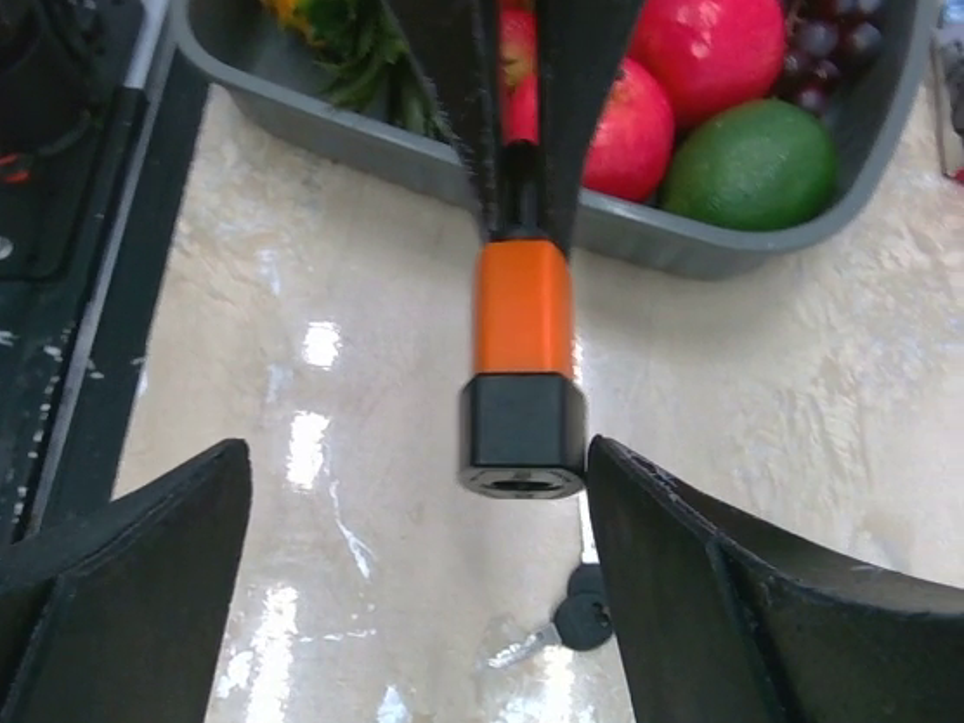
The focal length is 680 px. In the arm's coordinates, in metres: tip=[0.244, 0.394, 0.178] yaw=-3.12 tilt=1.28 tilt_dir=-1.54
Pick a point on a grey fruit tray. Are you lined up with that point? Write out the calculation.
Grey fruit tray: at (229, 39)
Spot straight below the gripper: (431, 556)
Gap right in the image ≈ -0.109 m
Gap up in the image ≈ 0.268 m
Image right, in the arm's axes = (cos(yaw), sin(yaw)) = (cos(-3.12), sin(-3.12)) = (-1.000, -0.022)
Image up, in the arm's axes = (-sin(yaw), cos(yaw)) = (0.022, -1.000)
Move = gap right * image right + gap up * image up = -0.109 * (-1.000, -0.022) + 0.268 * (0.022, -1.000) = (0.115, -0.266) m
Goal = tip + move = (0.244, 0.394) + (0.115, -0.266) = (0.359, 0.128) m
Length of the move = sqrt(0.115^2 + (-0.266)^2) = 0.290 m
Lined up (within 0.02 m)? 0.290 >= 0.02, so no
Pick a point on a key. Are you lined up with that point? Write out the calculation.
Key: at (579, 628)
Spot straight below the gripper: (431, 556)
Gap right in the image ≈ 0.060 m
Gap up in the image ≈ -0.030 m
Image right, in the arm's axes = (cos(yaw), sin(yaw)) = (cos(-3.12), sin(-3.12)) = (-1.000, -0.022)
Image up, in the arm's axes = (-sin(yaw), cos(yaw)) = (0.022, -1.000)
Move = gap right * image right + gap up * image up = 0.060 * (-1.000, -0.022) + (-0.030) * (0.022, -1.000) = (-0.061, 0.029) m
Goal = tip + move = (0.244, 0.394) + (-0.061, 0.029) = (0.183, 0.423) m
Length of the move = sqrt((-0.061)^2 + 0.029^2) = 0.068 m
Lined up (within 0.02 m)? 0.068 >= 0.02, so no
